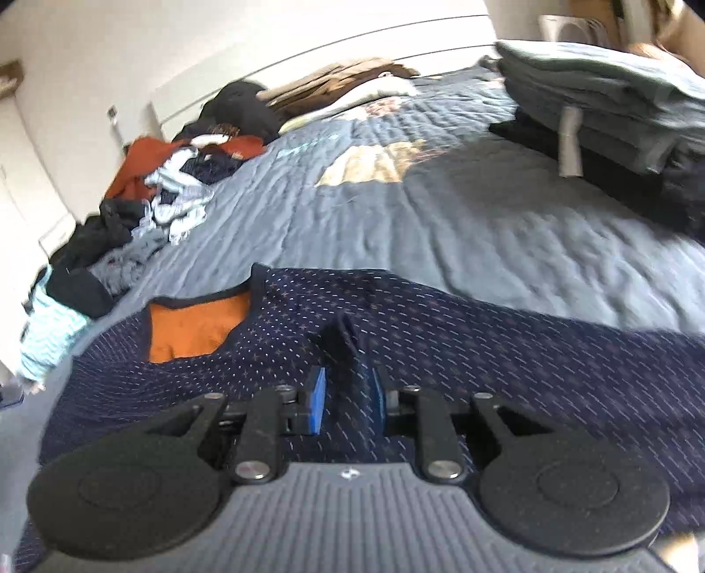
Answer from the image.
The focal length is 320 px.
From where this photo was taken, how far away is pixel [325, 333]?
0.245m
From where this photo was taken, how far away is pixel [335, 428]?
0.185m
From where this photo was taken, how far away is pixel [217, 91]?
1.228m
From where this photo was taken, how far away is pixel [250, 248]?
0.455m
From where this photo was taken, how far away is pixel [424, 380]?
0.196m
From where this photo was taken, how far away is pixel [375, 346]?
0.228m
